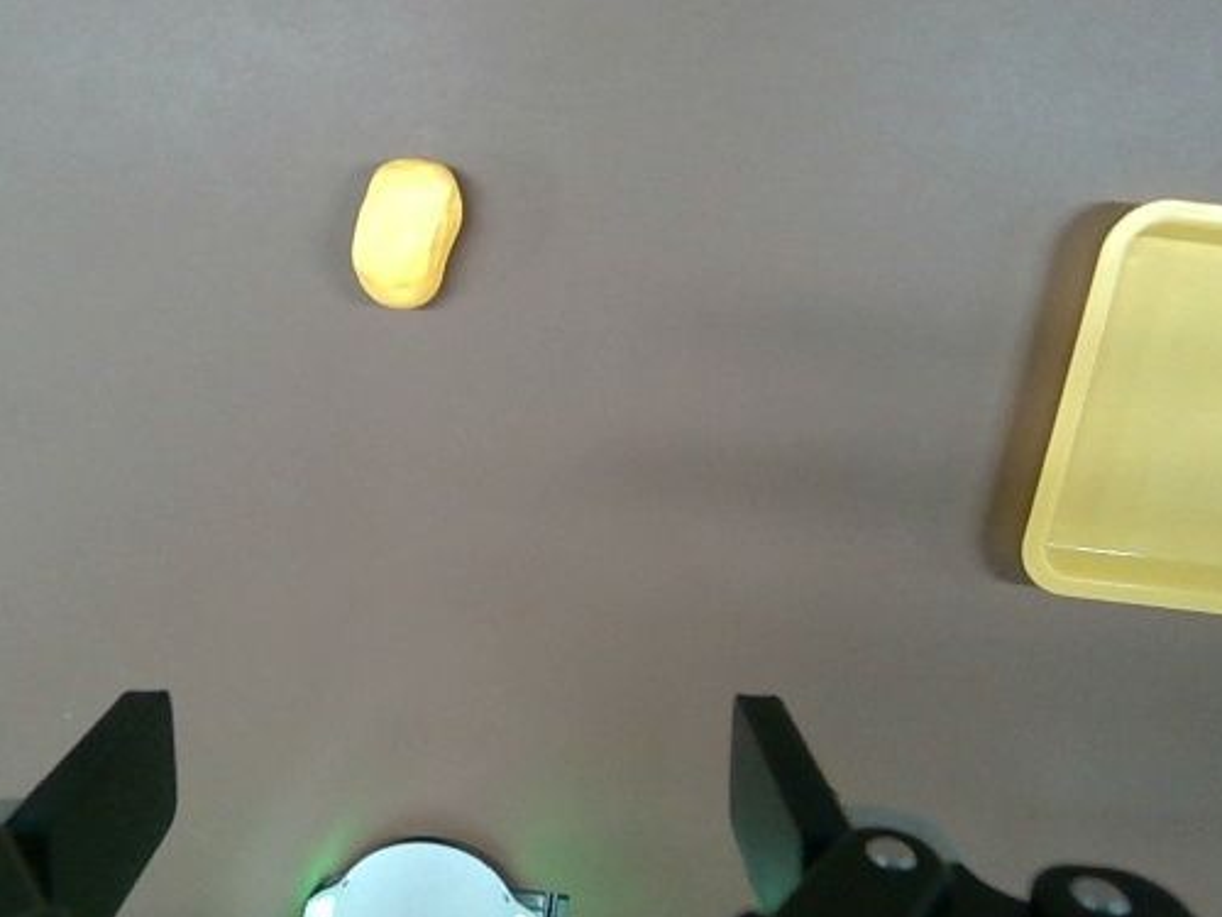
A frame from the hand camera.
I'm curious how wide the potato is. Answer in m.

0.062 metres

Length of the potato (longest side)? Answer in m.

0.096 metres

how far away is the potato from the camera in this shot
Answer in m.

0.574 metres

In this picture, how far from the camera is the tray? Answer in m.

0.616 metres

